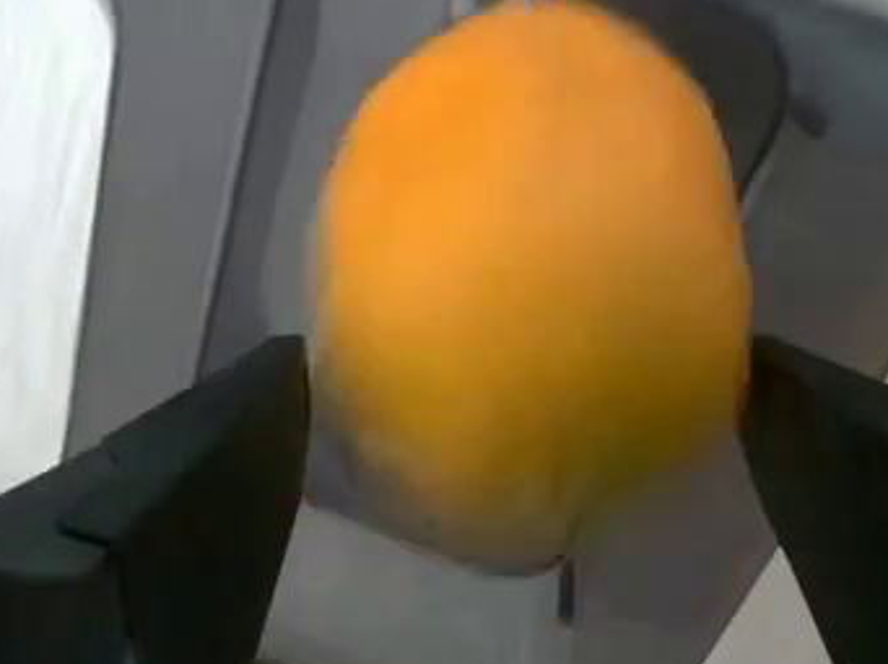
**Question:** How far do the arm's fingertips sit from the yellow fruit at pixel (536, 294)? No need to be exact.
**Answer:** approximately 1 in

